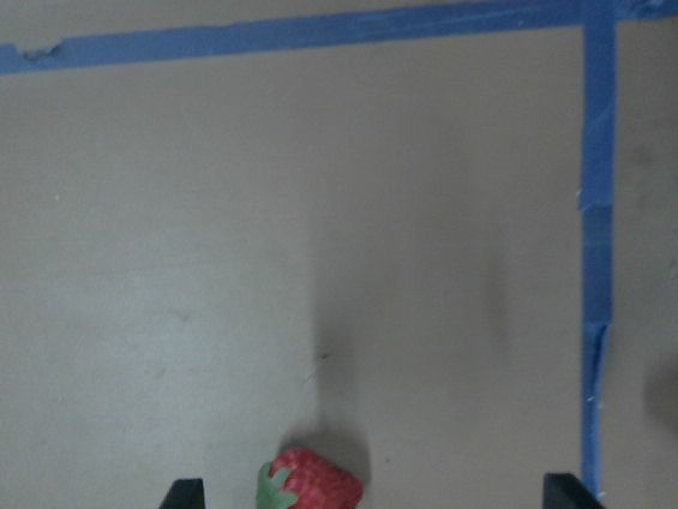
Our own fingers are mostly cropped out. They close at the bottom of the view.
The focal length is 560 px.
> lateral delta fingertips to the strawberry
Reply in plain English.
Just about 1.9 centimeters to the left.
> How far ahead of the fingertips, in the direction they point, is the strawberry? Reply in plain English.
Something like 1.7 centimeters.
